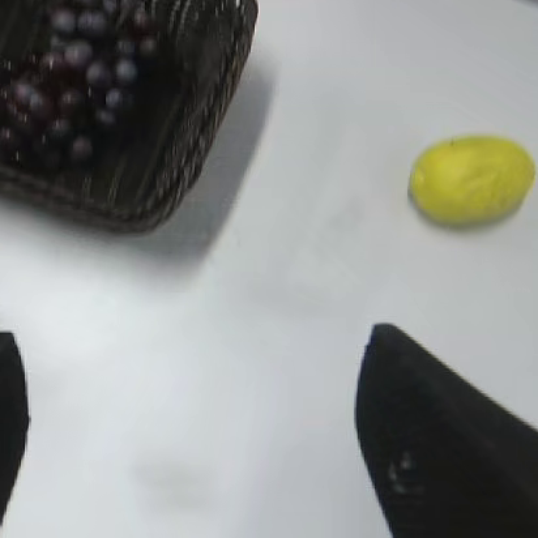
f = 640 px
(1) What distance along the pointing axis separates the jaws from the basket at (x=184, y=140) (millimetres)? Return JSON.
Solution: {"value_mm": 304}
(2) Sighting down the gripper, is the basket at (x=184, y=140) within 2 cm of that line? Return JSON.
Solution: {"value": false}
